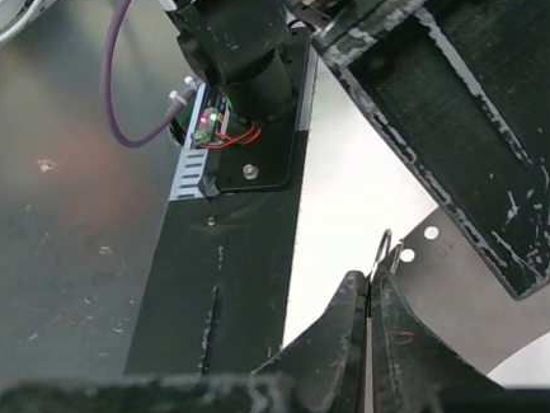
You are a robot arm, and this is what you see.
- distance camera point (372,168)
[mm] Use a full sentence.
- The estimated depth of point (372,168) from the camera is 469 mm.
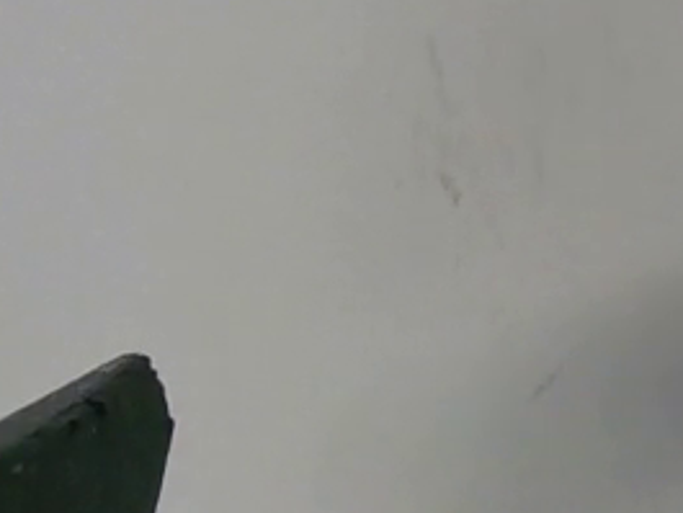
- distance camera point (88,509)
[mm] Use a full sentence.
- The estimated depth of point (88,509) from the camera is 126 mm.
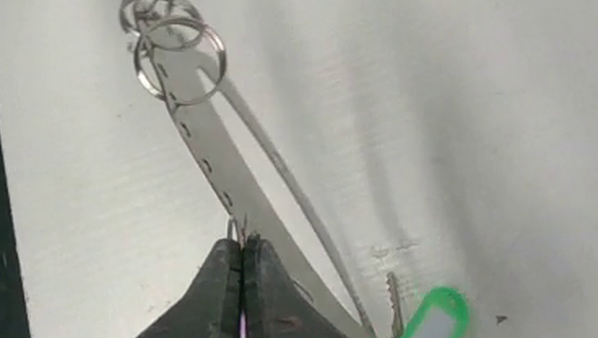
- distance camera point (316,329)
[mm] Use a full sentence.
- The estimated depth of point (316,329) from the camera is 96 mm.
